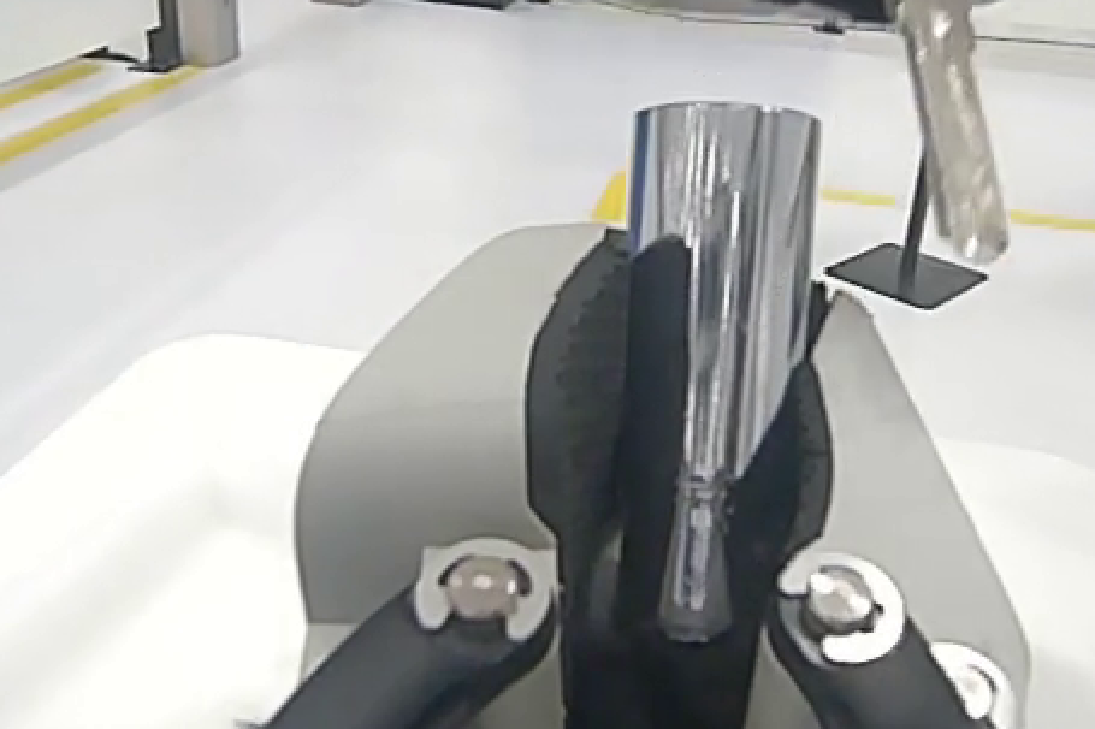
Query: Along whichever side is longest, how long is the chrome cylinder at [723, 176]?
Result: 49 millimeters.
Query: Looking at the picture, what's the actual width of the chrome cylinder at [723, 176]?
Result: 14 millimeters.
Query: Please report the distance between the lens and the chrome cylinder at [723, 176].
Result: 105 millimeters.
